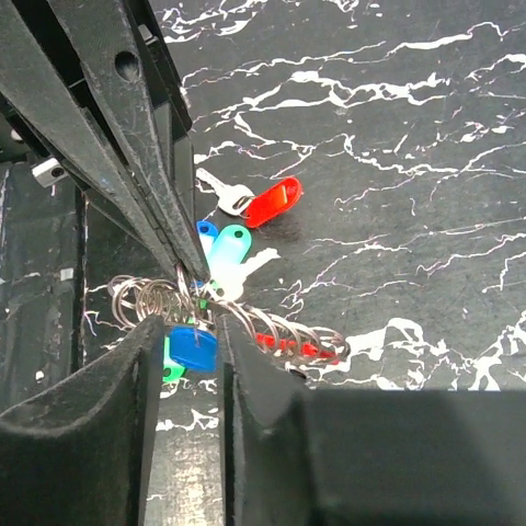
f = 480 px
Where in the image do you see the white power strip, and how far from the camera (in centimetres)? can't see any white power strip
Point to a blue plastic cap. <193, 349>
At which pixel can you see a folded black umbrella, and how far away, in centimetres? folded black umbrella not visible
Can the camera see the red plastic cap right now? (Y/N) Y
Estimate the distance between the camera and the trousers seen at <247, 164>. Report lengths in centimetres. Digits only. not visible
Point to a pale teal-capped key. <230, 247>
